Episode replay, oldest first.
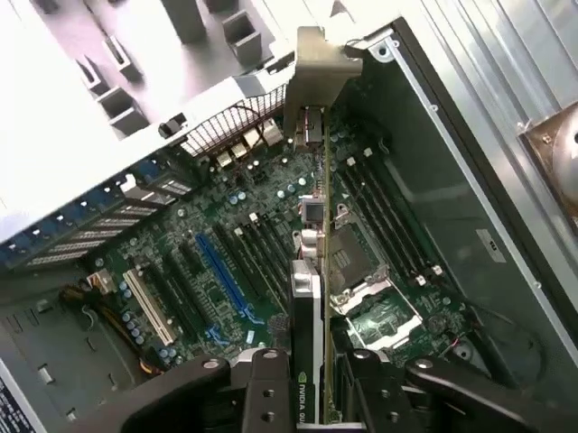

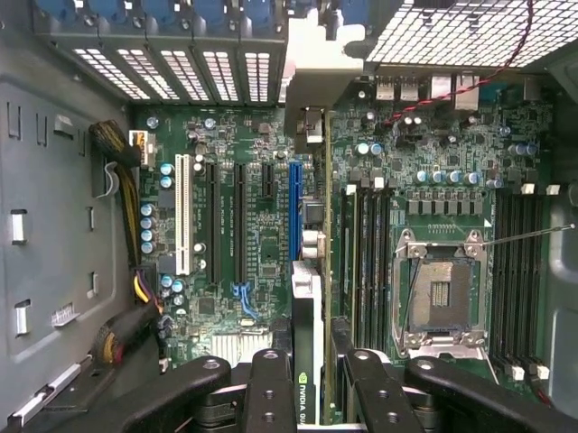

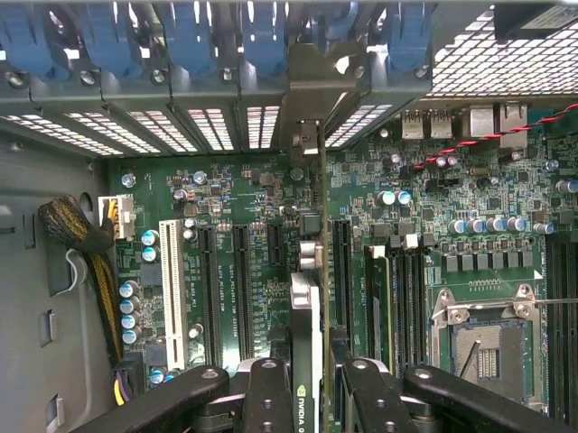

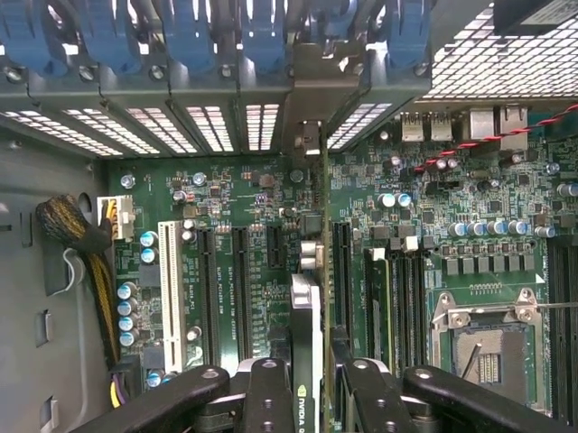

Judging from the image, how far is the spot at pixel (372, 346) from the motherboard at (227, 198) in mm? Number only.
129
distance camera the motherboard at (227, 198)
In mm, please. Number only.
218
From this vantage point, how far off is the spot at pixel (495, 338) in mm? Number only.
231
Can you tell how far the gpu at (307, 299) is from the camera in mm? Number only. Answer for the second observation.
132
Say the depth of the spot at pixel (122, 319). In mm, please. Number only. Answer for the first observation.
375
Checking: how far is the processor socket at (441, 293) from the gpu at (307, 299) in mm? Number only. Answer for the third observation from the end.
193
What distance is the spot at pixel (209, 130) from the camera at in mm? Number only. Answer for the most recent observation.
157
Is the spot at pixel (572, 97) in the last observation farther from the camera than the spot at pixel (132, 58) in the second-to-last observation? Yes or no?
yes
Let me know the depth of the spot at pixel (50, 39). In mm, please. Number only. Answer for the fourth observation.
94
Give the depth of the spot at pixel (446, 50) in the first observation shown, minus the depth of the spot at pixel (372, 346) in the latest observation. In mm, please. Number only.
191
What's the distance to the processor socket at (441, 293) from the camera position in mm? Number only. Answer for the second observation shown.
284
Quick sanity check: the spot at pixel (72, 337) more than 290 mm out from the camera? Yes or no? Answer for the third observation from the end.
no
